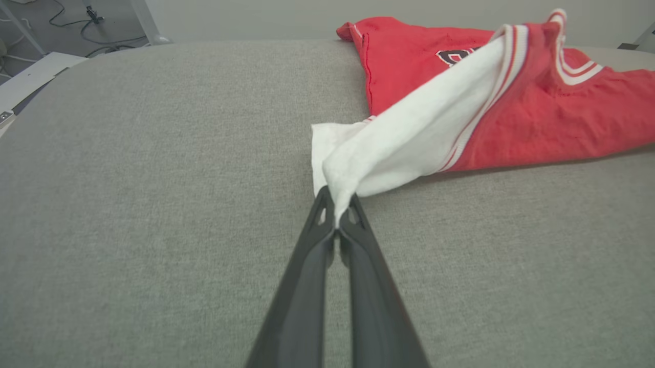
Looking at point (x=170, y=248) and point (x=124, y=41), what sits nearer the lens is point (x=170, y=248).
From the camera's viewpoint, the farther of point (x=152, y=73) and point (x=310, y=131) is point (x=152, y=73).
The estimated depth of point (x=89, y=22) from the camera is 101 cm.
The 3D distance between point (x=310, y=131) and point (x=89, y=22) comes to 143 cm.
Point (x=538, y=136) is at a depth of 20 cm.
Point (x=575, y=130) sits 20 cm from the camera.
